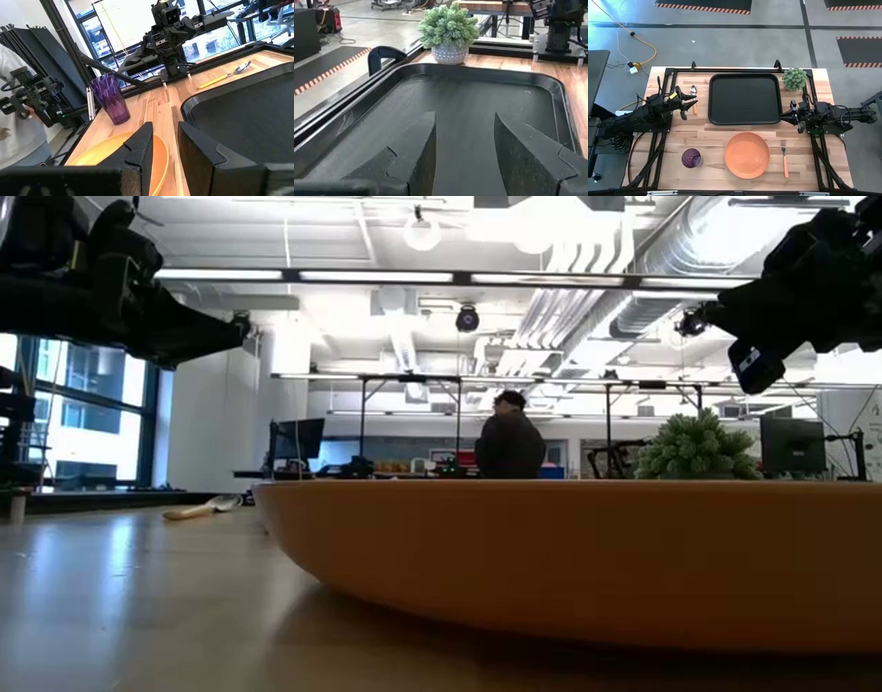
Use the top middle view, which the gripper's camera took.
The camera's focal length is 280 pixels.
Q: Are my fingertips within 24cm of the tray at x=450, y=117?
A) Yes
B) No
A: B
